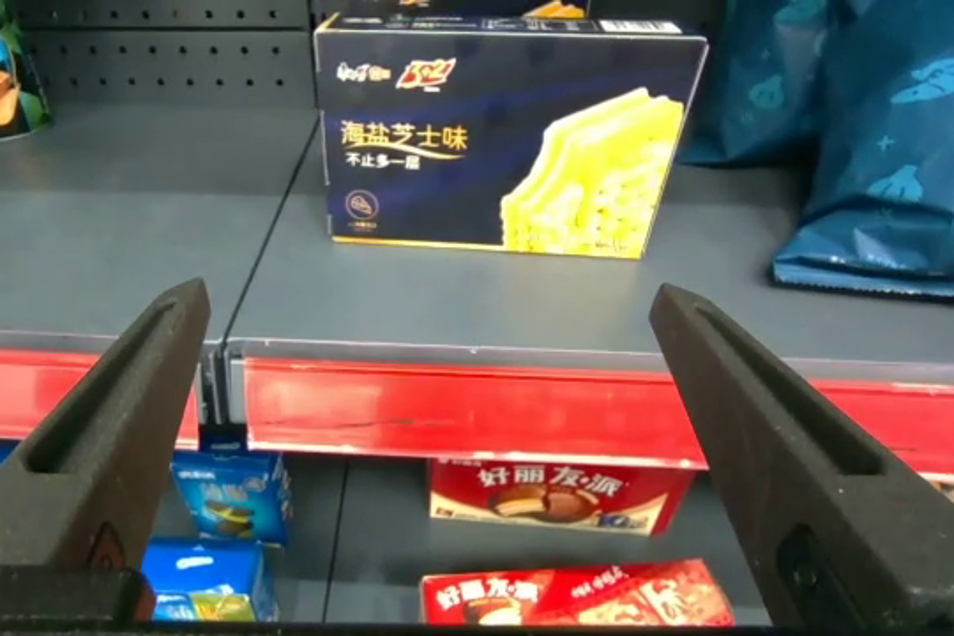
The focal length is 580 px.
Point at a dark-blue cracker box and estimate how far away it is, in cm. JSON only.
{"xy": [504, 121], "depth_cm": 26.5}
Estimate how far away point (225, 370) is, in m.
0.254
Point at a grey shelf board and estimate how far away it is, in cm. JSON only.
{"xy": [401, 546], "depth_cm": 61.1}
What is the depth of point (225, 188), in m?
0.372
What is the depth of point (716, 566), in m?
0.590
